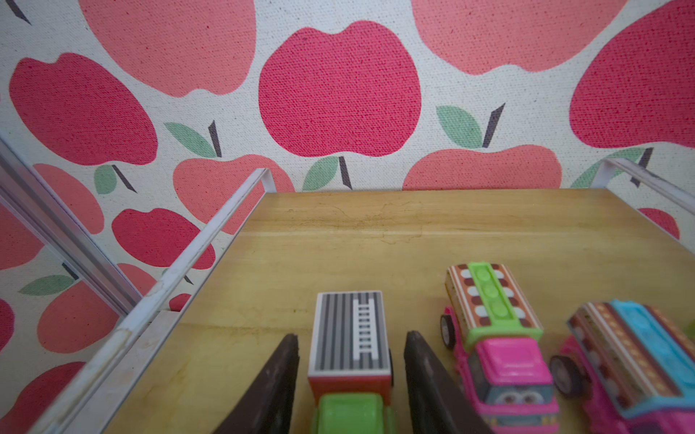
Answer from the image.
<question>In the camera's view, which way would the striped ladder roof @ <351, 335> need to slide to line up with the green tank @ <496, 330>: left or right?</question>
<answer>right</answer>
<question>Which would survive longer if the image were gradually cropped from the left: the striped ladder roof @ <351, 335> or the green tank @ <496, 330>?</question>
<answer>the green tank</answer>
